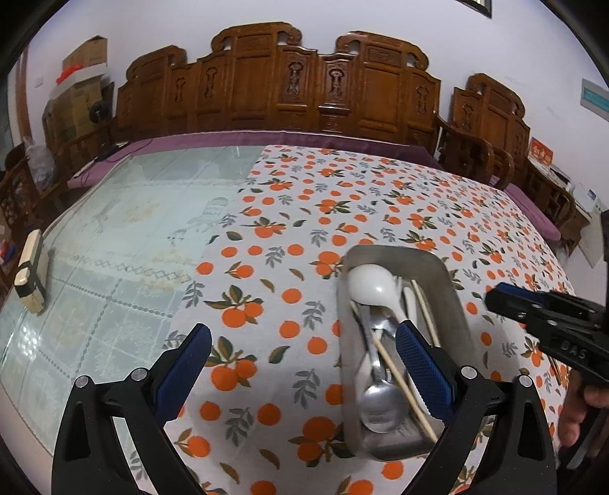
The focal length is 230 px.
the spot at column 418, row 296 depth estimate (m) ... 0.262
the spot at column 149, row 230 or the spot at column 375, row 318 farther away ... spot at column 149, row 230
depth reading for the spot at column 362, row 80 (m) ... 0.946
nearer item, the spot at column 324, row 434 vs the spot at column 431, row 141 ... spot at column 324, row 434
camera-to-spot at column 248, row 114 distance (m) ... 1.081
